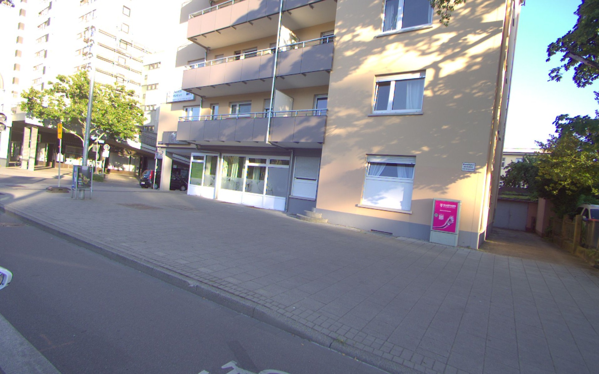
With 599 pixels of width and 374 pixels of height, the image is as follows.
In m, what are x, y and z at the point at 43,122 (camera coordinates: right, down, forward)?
(-25.07, -6.90, 29.99)

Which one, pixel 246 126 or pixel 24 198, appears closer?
pixel 24 198

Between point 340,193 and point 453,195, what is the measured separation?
385cm

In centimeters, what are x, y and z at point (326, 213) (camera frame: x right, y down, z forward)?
(99, 68, 1194)

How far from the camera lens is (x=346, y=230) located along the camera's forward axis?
10.5 metres

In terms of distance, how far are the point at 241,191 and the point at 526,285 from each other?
1331 cm

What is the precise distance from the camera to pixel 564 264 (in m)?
8.30

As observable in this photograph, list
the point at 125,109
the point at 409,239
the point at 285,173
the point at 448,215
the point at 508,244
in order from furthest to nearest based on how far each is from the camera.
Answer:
the point at 125,109 > the point at 285,173 > the point at 508,244 > the point at 409,239 > the point at 448,215

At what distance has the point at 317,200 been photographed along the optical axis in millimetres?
13815

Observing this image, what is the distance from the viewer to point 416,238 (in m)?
10.0

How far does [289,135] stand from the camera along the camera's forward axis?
1288 cm

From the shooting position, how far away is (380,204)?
430 inches

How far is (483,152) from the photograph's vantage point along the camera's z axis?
9083mm

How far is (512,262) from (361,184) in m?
5.08

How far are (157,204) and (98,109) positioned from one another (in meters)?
24.1

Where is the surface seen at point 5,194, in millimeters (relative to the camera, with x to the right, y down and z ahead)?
(-11336, -46, 11822)

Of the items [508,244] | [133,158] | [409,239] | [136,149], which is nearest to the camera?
[409,239]

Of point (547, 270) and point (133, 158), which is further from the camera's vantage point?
point (133, 158)

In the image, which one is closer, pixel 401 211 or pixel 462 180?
pixel 462 180

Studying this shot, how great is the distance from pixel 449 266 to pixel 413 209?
11.6ft

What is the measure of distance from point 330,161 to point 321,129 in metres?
1.28

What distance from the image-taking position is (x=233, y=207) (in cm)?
1460

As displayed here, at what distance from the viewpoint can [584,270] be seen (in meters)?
7.61
